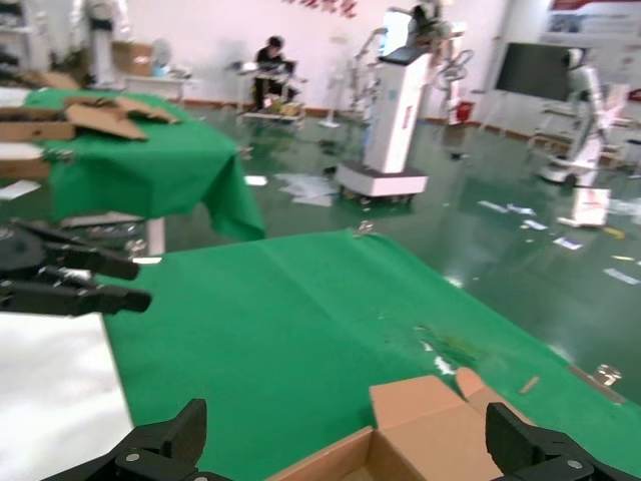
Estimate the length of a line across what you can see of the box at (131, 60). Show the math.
Physical size ≈ 29.6 cm
Endpoints: (131, 74), (133, 42)
Size in the image = √((133 − 131)² + (74 − 42)²) = 32 px
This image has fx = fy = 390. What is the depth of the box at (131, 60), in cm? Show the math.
Depth = focal length × physical size / size in the image = 390 × 29.6 / 32 = 360.8 cm
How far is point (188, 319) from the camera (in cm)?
55.3
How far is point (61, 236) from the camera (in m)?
0.38
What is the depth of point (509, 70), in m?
5.85
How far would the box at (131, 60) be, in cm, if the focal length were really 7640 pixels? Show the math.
Depth = focal length × physical size / size in the image = 7640 × 29.6 / 32 = 7067.0 cm
